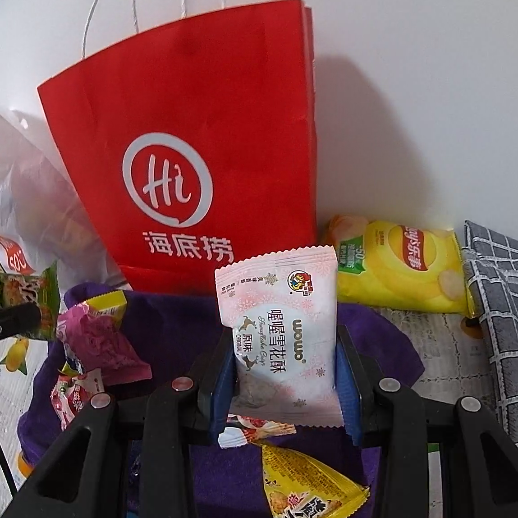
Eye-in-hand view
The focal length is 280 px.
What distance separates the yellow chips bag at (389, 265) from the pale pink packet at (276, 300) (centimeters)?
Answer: about 19.6 centimetres
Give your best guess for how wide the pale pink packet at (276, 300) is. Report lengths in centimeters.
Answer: about 3.9 centimetres
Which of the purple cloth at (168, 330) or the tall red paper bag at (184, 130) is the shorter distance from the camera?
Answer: the tall red paper bag
